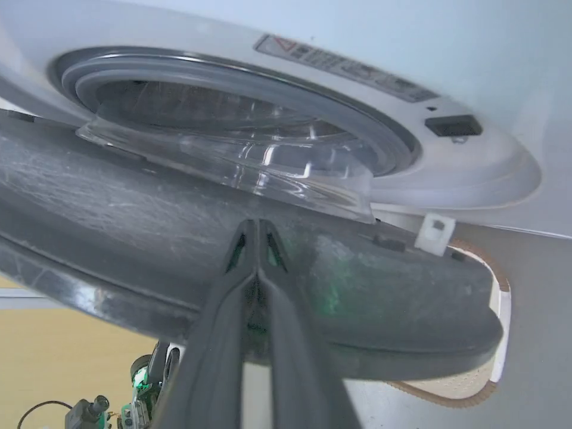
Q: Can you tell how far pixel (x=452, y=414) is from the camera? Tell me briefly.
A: The distance between the lens and pixel (x=452, y=414) is 0.556 m.
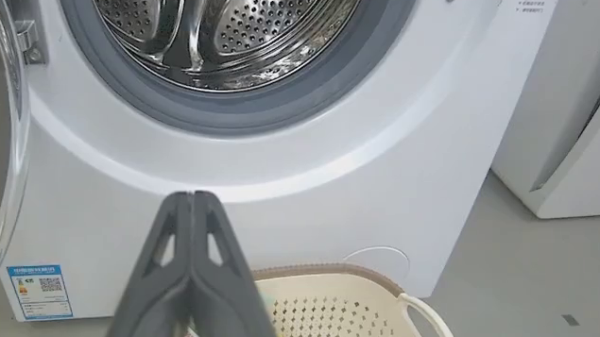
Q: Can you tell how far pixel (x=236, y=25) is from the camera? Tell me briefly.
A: The distance between the lens and pixel (x=236, y=25) is 0.798 m.
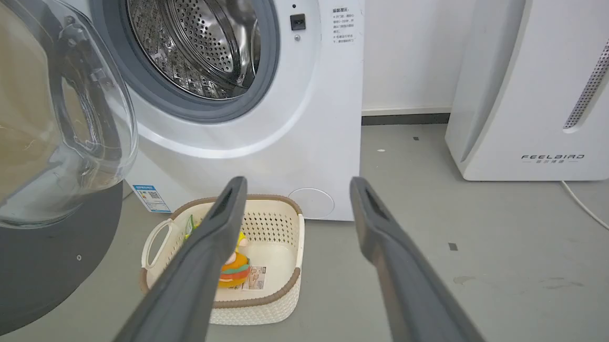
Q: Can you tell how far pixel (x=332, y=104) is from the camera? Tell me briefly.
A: The distance between the lens and pixel (x=332, y=104) is 0.454 m.
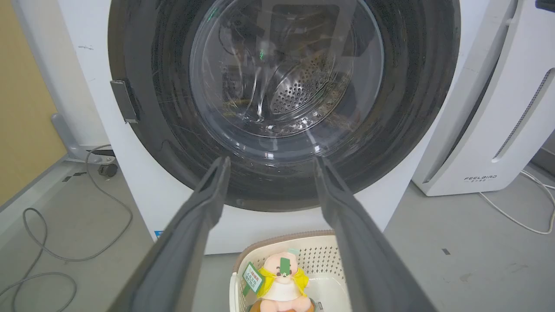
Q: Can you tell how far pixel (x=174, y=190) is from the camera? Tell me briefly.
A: The distance between the lens and pixel (x=174, y=190) is 0.432 m.
